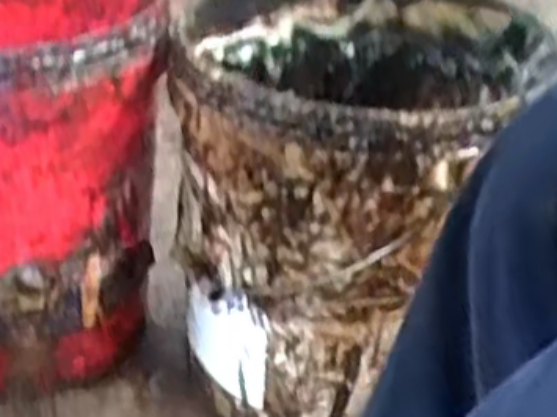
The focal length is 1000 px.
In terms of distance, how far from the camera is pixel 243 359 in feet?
2.695

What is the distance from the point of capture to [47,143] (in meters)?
0.746

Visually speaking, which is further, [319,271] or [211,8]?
[211,8]

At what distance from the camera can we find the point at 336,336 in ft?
2.528

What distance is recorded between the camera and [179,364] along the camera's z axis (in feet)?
2.979

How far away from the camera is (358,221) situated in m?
0.709

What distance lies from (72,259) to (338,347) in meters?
0.228

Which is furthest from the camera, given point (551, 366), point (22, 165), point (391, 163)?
point (22, 165)

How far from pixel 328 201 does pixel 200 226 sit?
0.143 m

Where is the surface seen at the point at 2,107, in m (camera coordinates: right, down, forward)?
(-0.200, -0.073, 0.713)

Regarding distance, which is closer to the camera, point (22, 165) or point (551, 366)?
point (551, 366)

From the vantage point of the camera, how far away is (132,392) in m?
0.889

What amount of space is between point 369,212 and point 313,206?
0.131 ft

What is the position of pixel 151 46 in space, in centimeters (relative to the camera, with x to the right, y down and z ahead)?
(-10.2, -13.1, 80.3)

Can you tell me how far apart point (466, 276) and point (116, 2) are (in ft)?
2.189

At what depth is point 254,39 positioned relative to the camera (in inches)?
35.41

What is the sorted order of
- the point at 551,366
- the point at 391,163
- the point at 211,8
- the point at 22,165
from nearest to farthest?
the point at 551,366, the point at 391,163, the point at 22,165, the point at 211,8

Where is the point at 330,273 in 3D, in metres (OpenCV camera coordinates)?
(0.038, 0.048, 0.735)

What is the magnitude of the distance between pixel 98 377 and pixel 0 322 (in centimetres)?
12.3

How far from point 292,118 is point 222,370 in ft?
0.874

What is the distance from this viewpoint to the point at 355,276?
0.736 m

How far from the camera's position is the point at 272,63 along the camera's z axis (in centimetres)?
94.0

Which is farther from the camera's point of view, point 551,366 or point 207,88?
point 207,88
